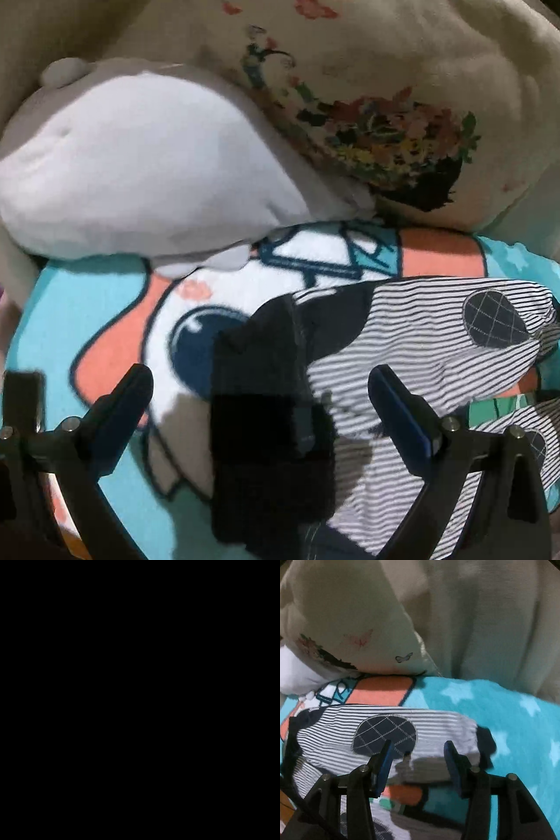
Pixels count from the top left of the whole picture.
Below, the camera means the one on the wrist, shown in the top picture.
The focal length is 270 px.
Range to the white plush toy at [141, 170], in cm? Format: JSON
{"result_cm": 16.8}

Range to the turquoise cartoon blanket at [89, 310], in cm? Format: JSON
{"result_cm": 23.4}

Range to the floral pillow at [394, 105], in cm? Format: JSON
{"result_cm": 14.1}

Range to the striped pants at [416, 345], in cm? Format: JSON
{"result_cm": 21.9}

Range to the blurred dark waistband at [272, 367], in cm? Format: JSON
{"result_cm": 19.3}

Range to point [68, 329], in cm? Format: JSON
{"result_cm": 22.1}

